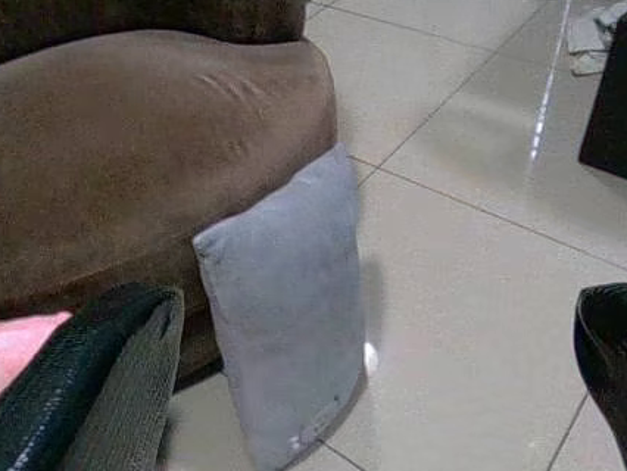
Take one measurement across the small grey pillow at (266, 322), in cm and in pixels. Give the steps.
Physical span ≈ 18.1 cm
Endpoints: (216, 335), (359, 299)
Span in pixels = √((359 − 216)² + (335 − 299)²) = 147 px
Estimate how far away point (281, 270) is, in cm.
63.6
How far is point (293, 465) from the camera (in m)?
0.830
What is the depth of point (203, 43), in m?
0.920
